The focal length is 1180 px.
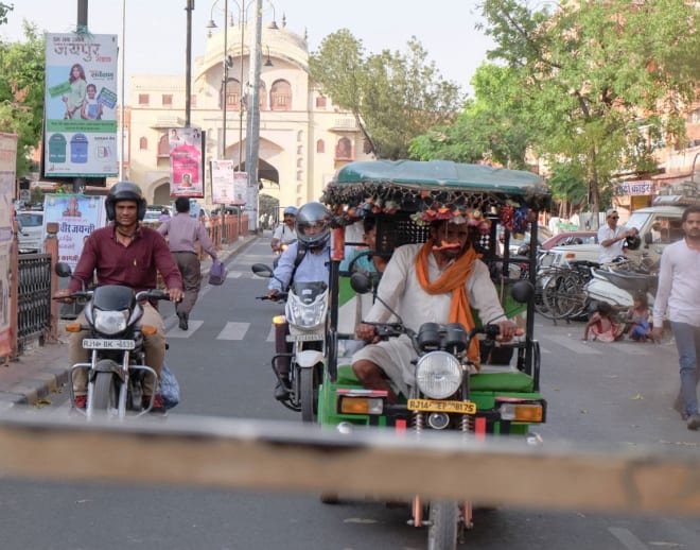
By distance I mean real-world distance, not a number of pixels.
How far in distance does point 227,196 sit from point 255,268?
36520 millimetres

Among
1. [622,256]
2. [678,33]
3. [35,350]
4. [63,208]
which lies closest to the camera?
[35,350]

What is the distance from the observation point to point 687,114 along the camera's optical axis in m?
39.8

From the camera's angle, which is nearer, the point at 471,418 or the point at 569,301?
the point at 471,418

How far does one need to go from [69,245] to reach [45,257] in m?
2.24

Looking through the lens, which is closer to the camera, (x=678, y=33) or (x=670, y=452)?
(x=670, y=452)

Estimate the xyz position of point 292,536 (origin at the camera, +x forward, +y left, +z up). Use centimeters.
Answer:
(567, 28, -125)

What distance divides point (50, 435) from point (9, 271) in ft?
34.5

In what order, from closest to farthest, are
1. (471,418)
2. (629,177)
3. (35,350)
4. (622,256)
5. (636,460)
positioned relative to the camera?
(636,460) → (471,418) → (35,350) → (622,256) → (629,177)

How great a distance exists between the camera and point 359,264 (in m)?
7.23

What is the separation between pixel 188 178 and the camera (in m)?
33.0

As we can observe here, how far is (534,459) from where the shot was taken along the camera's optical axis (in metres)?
1.05

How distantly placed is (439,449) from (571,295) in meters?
18.8

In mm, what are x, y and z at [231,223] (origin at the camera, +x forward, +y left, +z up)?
(49656, 4962, 2158)

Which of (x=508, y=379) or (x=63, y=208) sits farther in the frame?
(x=63, y=208)

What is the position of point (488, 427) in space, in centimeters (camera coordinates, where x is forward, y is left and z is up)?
(562, -66, -72)

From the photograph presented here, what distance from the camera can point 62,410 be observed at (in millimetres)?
9242

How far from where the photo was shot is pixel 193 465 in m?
1.05

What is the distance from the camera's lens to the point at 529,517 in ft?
20.6

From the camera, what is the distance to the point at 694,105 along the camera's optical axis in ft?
143

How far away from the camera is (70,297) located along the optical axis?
23.7 ft

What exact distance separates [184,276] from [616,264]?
7143mm

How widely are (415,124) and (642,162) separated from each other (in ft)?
109
